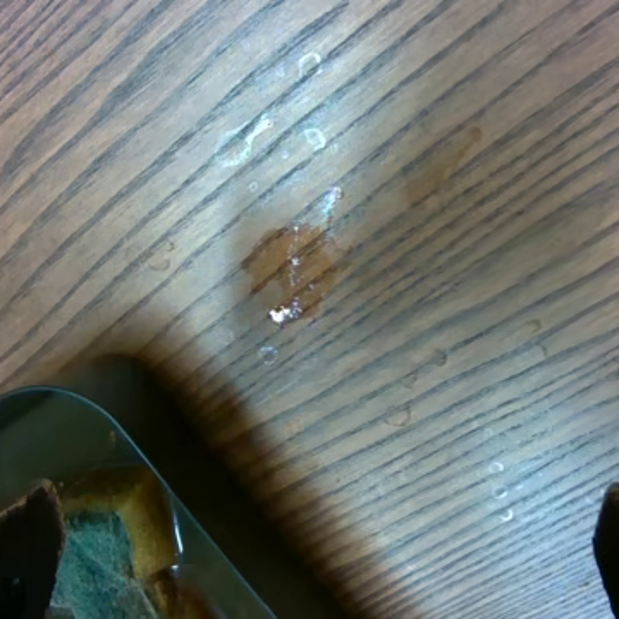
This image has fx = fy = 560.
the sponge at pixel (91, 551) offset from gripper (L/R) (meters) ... 0.077 left
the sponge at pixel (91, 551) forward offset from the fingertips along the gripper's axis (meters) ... 0.059
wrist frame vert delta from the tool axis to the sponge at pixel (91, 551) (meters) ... 0.077 down
